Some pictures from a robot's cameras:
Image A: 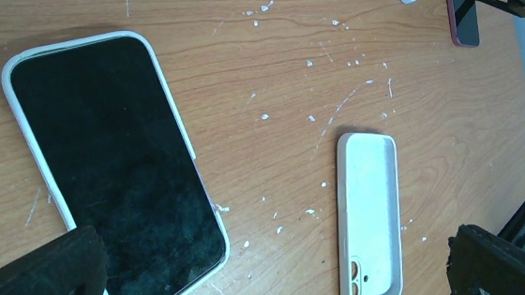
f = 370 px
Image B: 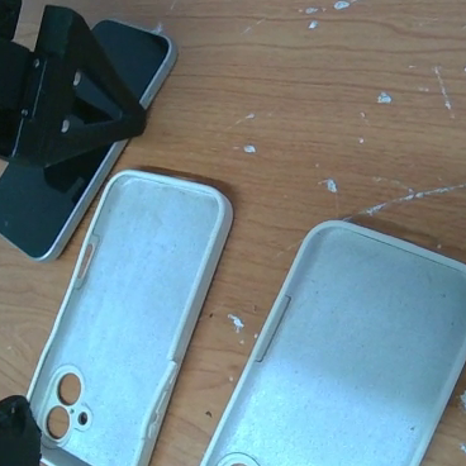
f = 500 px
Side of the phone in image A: left.
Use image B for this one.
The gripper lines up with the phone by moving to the left.
